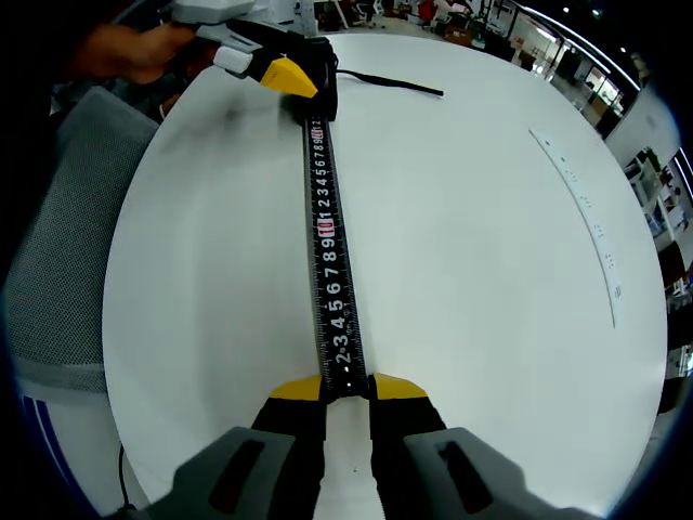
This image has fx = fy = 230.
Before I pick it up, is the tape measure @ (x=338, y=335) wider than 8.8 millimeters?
Yep
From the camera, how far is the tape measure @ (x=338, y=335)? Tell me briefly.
Looks like 116 millimeters.
